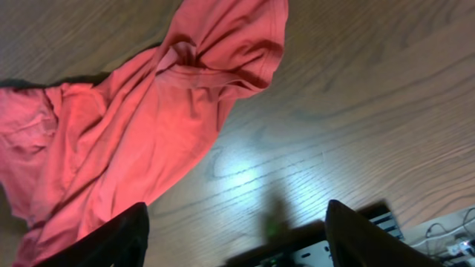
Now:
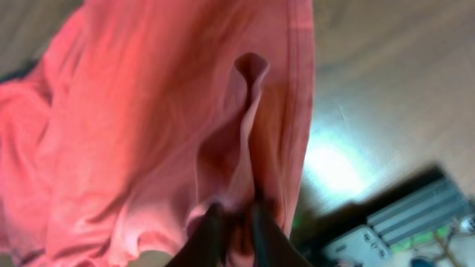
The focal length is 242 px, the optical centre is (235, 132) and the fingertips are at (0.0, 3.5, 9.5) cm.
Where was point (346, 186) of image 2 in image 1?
[317, 207]
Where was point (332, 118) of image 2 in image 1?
[314, 153]
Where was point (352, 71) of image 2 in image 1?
[332, 123]
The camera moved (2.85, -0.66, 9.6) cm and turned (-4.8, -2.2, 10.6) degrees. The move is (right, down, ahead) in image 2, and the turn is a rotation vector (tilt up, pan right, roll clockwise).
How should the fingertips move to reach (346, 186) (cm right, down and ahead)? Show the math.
Same point in image 1: (317, 207)
Lens distortion: small
With the camera's turn undone = (317, 207) rotated by (4.8, 2.2, -10.6) degrees = (336, 169)
Disparity in y = 169 - 186 = -17 px
Pixels from centre = 169 - 132 = 37 px
Depth = (focal length × move down - pixels from centre × move ahead) / disparity = (242 × (-0.66) - 37 × 9.6) / (-17) = (-159.72 - 355.2) / (-17) = -514.92 / (-17) = 30.3 cm
Right of the camera = (x - centre x) × depth / focal length = (346 - 235) × 30.3 / 242 = 13.9 cm
Down from the camera = (y - centre y) × depth / focal length = (186 - 132) × 30.3 / 242 = 6.8 cm
Offset = (right, down, depth) - fingertips = (13.9, 6.8, 30.3) - (0.0, 3.5, 9.5) = (13.9, 3.3, 20.8) cm
Between the fingers? no
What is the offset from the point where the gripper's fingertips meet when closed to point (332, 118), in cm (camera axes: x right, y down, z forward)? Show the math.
Same point in image 1: (314, 153)
Lens distortion: small
With the camera's turn undone = (314, 153) rotated by (4.8, 2.2, -10.6) degrees = (325, 117)
Disparity in x = 325 - 332 = -7 px, too small to triangulate
Depth ≈ 27.1 cm
Right of the camera = (x - centre x) × depth / focal length = (332 - 235) × 27.1 / 242 = 10.9 cm
Down from the camera = (y - centre y) × depth / focal length = (118 - 132) × 27.1 / 242 = -1.6 cm
Offset = (right, down, depth) - fingertips = (10.9, -1.6, 27.1) - (0.0, 3.5, 9.5) = (10.9, -5.1, 17.6) cm
Between the fingers? no
